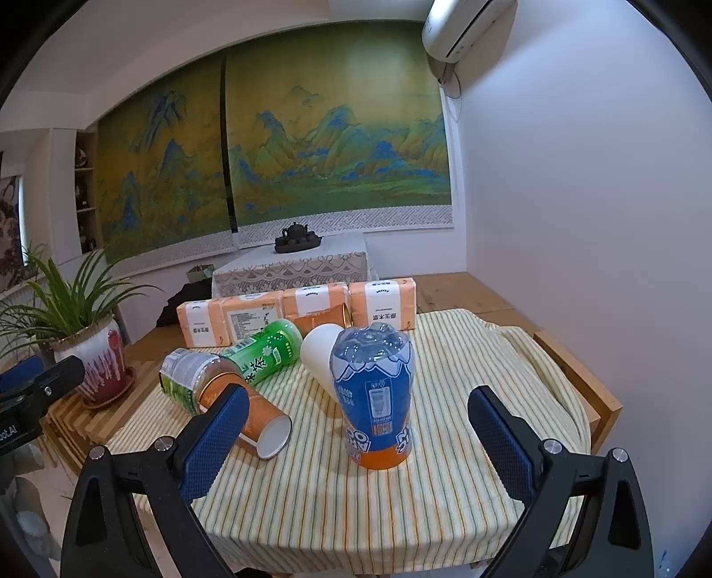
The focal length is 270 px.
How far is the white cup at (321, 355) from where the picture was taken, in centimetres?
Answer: 31.2
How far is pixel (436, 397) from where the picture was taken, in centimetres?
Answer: 30.7
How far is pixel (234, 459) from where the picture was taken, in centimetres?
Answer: 23.5
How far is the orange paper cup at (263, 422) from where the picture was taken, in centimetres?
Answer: 22.3
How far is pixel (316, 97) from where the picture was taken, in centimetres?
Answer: 139.5
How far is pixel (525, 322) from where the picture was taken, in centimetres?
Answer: 106.8
